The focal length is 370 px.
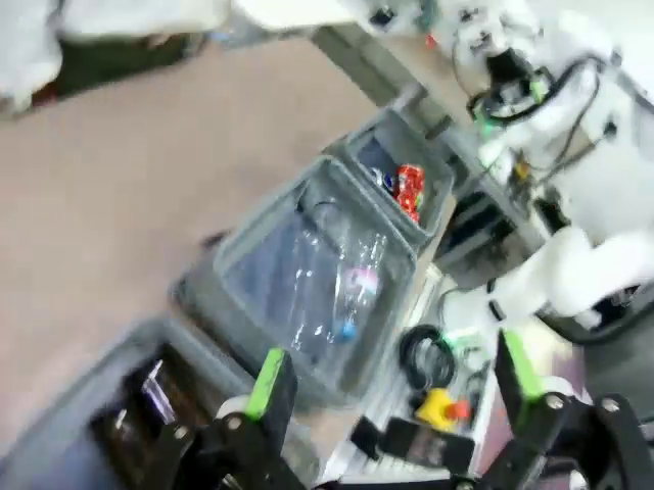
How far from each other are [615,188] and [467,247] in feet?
6.036

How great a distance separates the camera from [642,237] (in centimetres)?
54.7

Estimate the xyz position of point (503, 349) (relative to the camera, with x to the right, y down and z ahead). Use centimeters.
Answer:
(6.8, 3.8, 12.8)

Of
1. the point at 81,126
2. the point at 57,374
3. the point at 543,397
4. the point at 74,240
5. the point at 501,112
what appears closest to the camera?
the point at 543,397

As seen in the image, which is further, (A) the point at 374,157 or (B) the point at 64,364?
(A) the point at 374,157

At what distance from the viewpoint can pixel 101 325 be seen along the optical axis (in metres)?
0.324

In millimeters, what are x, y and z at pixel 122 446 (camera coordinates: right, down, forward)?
(-169, 161, 240)

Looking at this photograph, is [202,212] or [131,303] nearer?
[131,303]

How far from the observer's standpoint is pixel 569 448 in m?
0.085

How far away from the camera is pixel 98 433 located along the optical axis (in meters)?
0.243

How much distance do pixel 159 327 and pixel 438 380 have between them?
653 millimetres

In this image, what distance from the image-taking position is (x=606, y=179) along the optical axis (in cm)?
245.5

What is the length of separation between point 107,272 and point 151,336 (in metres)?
0.100

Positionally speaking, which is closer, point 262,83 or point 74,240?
point 74,240

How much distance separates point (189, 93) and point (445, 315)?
2.422 ft

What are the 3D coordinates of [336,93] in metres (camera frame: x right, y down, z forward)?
(0.021, -0.369, 0.813)

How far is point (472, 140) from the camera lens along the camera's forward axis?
5.711 ft

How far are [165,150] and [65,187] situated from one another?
0.506 ft

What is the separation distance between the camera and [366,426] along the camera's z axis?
624 mm

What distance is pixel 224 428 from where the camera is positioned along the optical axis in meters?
0.097

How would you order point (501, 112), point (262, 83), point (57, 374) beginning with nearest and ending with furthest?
point (57, 374) < point (501, 112) < point (262, 83)

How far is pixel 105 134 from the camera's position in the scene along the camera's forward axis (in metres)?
0.418

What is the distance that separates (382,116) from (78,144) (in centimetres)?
59.3
